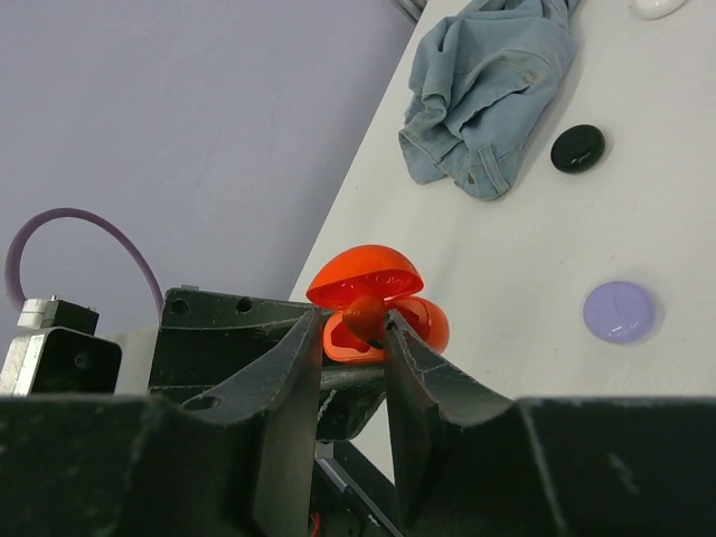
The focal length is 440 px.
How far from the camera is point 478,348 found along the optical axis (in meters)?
0.430

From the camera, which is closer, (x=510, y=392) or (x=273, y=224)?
(x=510, y=392)

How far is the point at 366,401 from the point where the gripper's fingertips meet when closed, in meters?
0.065

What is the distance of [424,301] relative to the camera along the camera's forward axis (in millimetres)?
151

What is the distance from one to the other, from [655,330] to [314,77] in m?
0.635

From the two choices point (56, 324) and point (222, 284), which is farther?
point (222, 284)

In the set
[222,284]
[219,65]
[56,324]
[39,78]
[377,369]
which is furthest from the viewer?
[222,284]

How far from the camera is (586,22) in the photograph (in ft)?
1.576

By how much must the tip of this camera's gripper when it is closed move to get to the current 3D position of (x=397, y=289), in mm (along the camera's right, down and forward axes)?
(16, -10, 3)

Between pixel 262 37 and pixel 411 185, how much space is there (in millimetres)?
342

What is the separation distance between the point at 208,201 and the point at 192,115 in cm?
13.0

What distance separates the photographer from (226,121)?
2.230 ft

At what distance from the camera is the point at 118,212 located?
62.5cm

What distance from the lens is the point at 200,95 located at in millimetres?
651

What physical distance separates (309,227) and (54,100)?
41.4cm

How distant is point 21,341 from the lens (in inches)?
7.30

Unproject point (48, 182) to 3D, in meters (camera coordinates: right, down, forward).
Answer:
(-0.410, -0.115, 0.573)

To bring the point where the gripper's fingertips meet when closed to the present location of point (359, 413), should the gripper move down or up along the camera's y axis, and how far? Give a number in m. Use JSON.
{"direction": "down", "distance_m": 0.051}

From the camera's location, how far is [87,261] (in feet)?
2.026

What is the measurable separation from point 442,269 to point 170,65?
482 mm

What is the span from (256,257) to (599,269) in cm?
54.4

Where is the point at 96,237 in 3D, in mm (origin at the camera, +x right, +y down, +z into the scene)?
(-372, -46, 617)

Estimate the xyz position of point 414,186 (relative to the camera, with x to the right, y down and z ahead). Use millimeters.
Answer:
(78, -115, 602)

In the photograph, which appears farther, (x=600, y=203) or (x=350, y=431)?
(x=600, y=203)

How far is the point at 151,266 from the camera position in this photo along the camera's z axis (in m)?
0.667

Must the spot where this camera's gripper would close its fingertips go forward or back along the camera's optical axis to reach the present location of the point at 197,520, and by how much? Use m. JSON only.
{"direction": "back", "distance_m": 0.107}

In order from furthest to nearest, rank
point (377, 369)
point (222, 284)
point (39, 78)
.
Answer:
point (222, 284)
point (39, 78)
point (377, 369)
